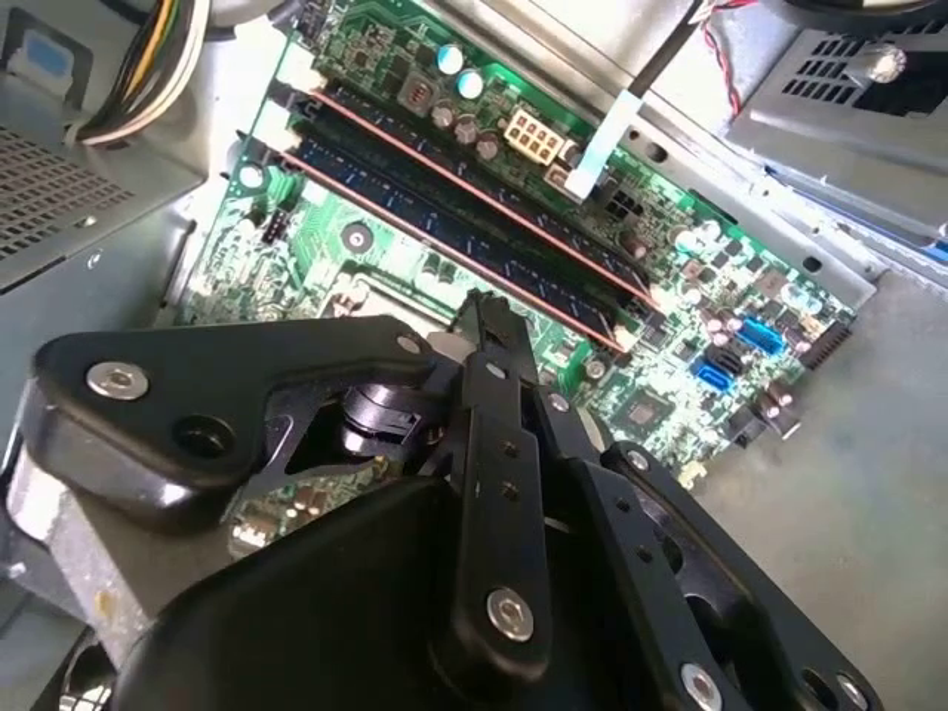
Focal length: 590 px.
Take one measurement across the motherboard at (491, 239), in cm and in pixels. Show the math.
Real span: about 24.4 cm
Edges: (246, 143), (814, 366)
Span in the image = sqrt((814 - 246)^2 + (366 - 143)^2) = 610 px
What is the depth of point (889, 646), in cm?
17.8
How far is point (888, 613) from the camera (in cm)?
18.4
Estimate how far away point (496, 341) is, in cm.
13.9
